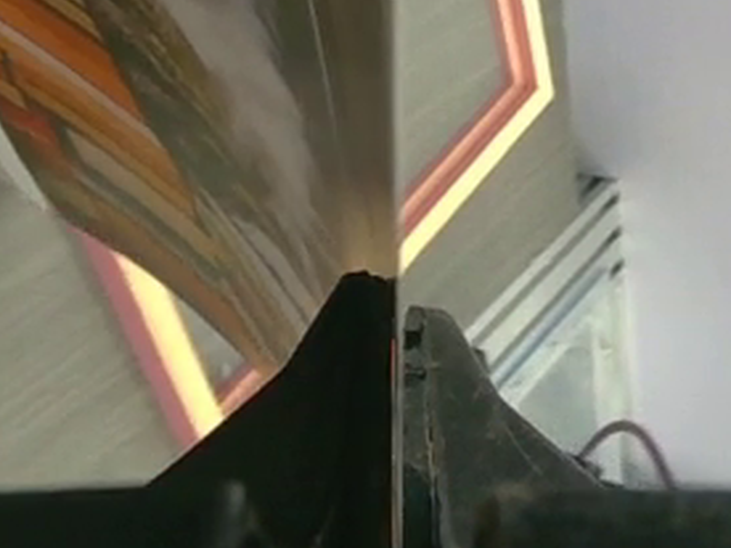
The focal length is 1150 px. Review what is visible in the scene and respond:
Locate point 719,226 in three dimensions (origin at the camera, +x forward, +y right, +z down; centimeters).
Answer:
(83.5, 26.2, -3.5)

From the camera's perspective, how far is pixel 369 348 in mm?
119

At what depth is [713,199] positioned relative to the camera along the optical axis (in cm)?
82.7

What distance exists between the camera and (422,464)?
89 mm

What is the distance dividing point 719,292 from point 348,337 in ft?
2.598

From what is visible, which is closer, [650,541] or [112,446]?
[650,541]

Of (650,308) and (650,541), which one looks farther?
(650,308)

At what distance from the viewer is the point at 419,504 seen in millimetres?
81

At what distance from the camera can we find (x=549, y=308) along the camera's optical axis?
32.15 inches

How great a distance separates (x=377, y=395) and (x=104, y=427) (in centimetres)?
40.8

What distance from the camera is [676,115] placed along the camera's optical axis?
2.639 ft

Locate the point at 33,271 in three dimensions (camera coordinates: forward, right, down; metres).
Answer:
(0.445, -0.126, -0.002)

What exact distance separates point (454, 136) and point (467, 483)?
593 millimetres

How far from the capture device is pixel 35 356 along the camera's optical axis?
45.7 centimetres

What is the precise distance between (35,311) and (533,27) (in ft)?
1.272

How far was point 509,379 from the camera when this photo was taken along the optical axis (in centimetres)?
78.7

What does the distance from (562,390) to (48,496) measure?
845mm

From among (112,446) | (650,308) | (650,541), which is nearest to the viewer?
(650,541)

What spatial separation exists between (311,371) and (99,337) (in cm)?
38.5

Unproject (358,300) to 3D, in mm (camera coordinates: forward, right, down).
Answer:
(139, -1, 3)

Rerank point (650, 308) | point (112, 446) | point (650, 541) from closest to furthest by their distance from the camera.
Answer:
point (650, 541)
point (112, 446)
point (650, 308)

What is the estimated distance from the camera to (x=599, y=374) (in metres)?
0.914

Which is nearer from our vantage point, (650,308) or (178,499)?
(178,499)
